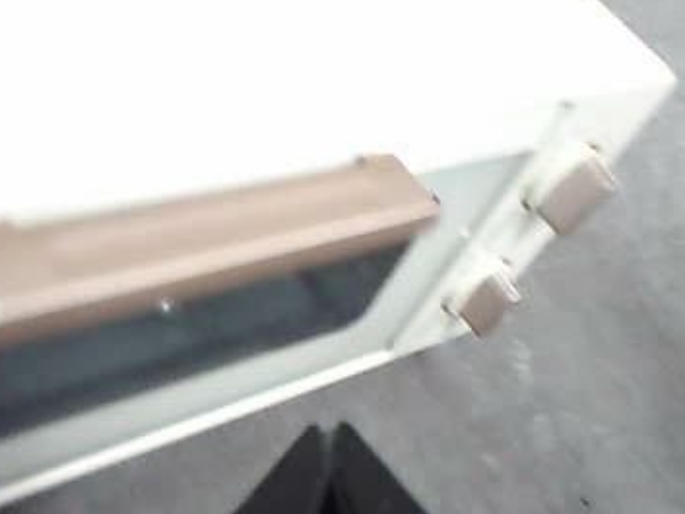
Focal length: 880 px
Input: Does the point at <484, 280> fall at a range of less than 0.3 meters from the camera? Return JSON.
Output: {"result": false}
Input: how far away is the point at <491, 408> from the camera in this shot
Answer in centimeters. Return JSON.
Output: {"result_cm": 49}
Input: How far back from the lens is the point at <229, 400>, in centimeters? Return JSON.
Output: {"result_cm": 39}
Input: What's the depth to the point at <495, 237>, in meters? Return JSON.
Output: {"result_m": 0.38}
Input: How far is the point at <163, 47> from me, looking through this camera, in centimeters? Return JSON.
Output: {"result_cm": 24}
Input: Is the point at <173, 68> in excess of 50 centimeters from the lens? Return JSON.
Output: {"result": false}
